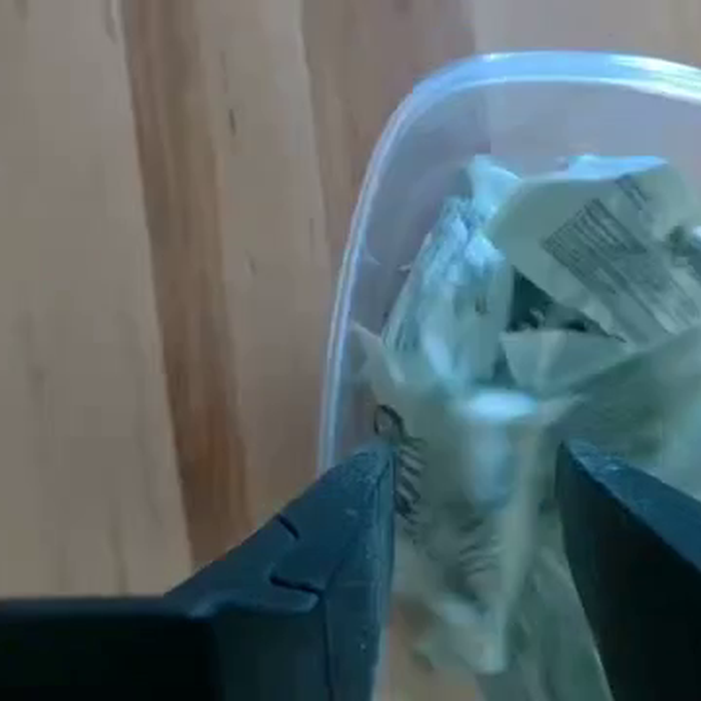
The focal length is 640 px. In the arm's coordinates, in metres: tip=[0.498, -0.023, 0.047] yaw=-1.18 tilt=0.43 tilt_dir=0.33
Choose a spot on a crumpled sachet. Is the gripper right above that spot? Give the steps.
Crumpled sachet: at (476, 511)
Going straight down, the gripper lands at: (478, 456)
Gap right in the image ≈ 0.000 m
Gap up in the image ≈ -0.011 m
Image right, in the arm's axes = (cos(yaw), sin(yaw)) = (cos(-1.18), sin(-1.18)) = (0.381, -0.925)
Image up, in the arm's axes = (-sin(yaw), cos(yaw)) = (0.925, 0.381)
Move = gap right · image right + gap up · image up = 0.000 · (0.381, -0.925) + (-0.011) · (0.925, 0.381) = (-0.010, -0.004) m
Target = tip + move = (0.498, -0.023) + (-0.010, -0.004) = (0.488, -0.027) m
Length of the move = √((-0.010)² + (-0.004)²) = 0.011 m
Lined up (within 0.02 m)? 0.011 < 0.02, so yes
